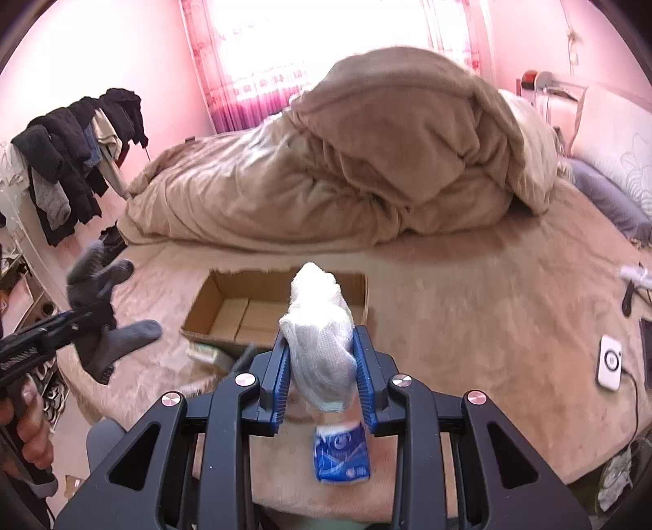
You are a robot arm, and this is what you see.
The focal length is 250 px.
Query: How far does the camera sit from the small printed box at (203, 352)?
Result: About 11.7 inches.
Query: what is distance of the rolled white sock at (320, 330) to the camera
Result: About 4.0 inches.
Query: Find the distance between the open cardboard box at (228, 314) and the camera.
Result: About 15.6 inches.
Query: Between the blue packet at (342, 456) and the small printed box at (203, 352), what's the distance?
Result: About 8.6 inches.
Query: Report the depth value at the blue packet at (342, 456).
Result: About 8.4 inches.
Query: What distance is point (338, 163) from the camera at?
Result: About 17.9 inches.
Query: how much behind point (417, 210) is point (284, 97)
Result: About 70.0 inches.
